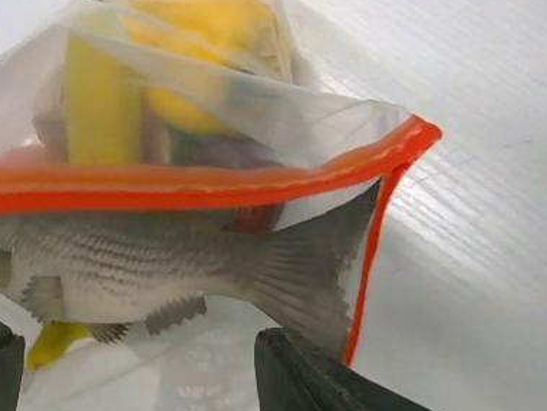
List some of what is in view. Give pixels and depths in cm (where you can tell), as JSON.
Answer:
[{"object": "yellow pepper", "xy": [210, 28], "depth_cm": 29.3}, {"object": "grey striped fish", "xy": [144, 269]}]

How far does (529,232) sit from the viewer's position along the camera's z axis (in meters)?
0.314

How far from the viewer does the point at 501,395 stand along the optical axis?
30.8 cm

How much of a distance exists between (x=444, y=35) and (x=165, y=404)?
0.239m

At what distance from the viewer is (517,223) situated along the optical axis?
316mm

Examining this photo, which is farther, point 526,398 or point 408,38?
point 408,38

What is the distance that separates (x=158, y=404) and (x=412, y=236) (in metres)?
0.163

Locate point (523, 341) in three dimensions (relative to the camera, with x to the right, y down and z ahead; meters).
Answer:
(0.113, 0.063, 0.309)

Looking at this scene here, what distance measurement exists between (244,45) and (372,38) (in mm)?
75

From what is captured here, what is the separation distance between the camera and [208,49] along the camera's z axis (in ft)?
0.947

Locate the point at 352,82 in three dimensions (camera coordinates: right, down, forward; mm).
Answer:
(38, -62, 338)

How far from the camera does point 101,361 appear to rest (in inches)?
13.50

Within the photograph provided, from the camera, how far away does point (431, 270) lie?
1.052 feet

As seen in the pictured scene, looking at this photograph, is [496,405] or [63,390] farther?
[63,390]

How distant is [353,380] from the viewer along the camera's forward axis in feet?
0.346

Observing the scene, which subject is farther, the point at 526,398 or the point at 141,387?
the point at 141,387

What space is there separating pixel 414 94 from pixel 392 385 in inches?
5.70

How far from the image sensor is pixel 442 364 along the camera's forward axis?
0.315 metres
